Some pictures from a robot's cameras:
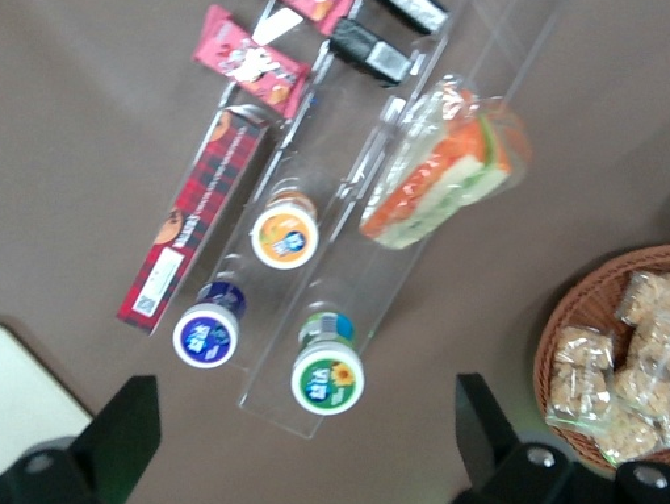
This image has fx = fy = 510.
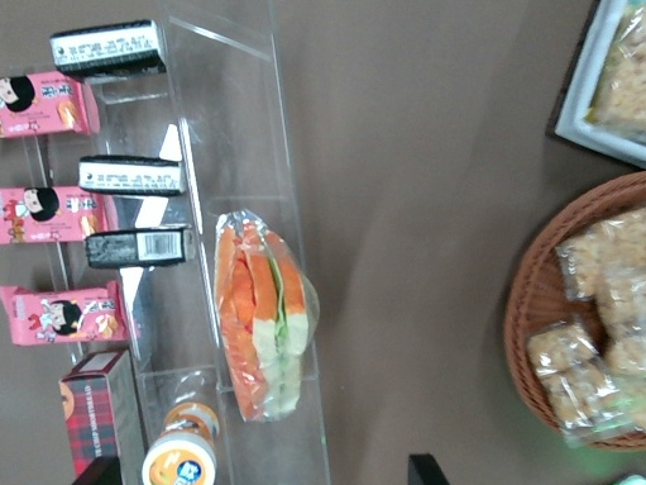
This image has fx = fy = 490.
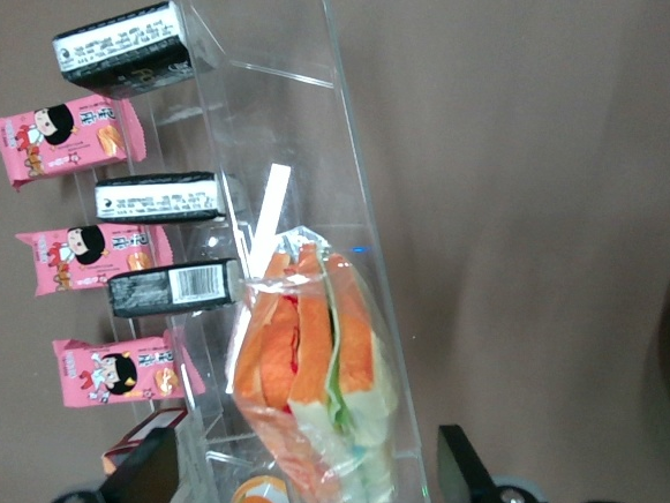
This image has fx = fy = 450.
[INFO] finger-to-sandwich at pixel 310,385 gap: 0.9 in
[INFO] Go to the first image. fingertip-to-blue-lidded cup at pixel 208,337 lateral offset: left by 4.3 in
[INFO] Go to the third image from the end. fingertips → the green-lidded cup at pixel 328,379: 9.5 in
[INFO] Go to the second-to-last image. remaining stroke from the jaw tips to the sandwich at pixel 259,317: 4.5 in
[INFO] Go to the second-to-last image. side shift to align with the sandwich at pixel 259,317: left by 0.5 in
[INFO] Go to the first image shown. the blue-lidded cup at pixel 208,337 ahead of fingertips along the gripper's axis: 10.7 in
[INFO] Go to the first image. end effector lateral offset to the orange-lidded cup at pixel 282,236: left by 1.7 in
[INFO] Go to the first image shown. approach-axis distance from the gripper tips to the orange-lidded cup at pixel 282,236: 10.6 in
